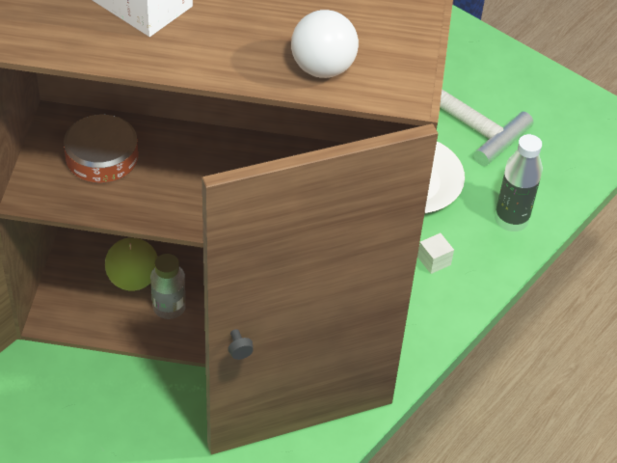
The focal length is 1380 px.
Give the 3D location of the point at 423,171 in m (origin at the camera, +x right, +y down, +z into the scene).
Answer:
(0.116, -0.061, 1.386)

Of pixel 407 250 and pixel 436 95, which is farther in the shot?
pixel 407 250

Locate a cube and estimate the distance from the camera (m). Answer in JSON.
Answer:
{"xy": [435, 253], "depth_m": 1.842}

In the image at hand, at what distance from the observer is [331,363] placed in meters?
1.601

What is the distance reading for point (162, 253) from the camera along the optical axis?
1.854m

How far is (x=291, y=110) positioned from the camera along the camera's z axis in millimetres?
1637

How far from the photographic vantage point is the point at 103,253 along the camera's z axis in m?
1.849

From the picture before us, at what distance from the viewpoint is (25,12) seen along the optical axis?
1.432 meters

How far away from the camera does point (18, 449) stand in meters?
1.662

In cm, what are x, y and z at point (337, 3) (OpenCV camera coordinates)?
(3.1, -24.2, 146.2)

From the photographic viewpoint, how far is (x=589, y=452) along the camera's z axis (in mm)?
2709

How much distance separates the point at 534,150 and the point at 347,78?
0.489m

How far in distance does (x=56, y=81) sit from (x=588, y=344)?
5.124ft

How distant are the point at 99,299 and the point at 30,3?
486 mm

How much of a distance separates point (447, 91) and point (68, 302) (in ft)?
2.203

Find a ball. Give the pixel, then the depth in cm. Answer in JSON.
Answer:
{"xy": [324, 43], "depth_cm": 133.9}

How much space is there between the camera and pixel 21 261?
67.30 inches

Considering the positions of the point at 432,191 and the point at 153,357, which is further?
the point at 432,191

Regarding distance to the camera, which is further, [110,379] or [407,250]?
[110,379]
